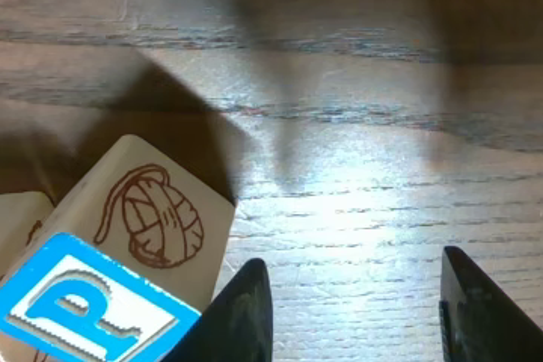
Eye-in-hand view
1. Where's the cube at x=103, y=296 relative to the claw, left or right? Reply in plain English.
To center on the cube at x=103, y=296, the arm must translate left.
